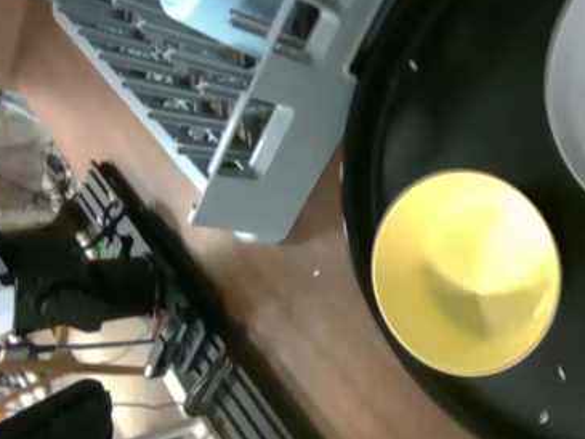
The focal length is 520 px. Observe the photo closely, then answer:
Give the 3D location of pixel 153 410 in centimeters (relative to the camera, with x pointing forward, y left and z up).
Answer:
(207.3, 52.7, -73.6)

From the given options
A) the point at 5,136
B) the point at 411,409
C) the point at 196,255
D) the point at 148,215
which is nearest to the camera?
the point at 411,409

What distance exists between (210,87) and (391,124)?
19.4 centimetres

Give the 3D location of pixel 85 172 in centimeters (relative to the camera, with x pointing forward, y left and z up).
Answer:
(73.3, 27.3, 6.3)

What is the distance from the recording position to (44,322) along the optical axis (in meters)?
0.466

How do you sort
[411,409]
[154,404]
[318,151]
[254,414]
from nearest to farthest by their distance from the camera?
[411,409] < [318,151] < [254,414] < [154,404]

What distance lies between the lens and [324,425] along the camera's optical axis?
441mm

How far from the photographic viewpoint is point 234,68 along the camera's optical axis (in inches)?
19.22

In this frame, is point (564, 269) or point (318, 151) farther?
point (318, 151)

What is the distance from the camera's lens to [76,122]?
2.474 ft

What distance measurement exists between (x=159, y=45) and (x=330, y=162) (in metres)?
0.275

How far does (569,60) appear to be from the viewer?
28.4 cm

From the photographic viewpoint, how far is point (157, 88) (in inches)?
20.67

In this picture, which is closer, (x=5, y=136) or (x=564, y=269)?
(x=564, y=269)

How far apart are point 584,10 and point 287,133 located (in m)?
0.210

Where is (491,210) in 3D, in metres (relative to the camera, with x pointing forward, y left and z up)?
(0.325, -0.129, 0.006)

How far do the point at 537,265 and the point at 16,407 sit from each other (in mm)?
2792

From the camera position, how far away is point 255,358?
501 millimetres

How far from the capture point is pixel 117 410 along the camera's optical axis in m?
2.264

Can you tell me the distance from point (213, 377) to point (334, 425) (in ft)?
0.426

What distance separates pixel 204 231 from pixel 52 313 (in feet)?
0.519

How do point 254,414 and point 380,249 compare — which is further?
point 254,414

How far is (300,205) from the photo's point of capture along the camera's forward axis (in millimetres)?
453
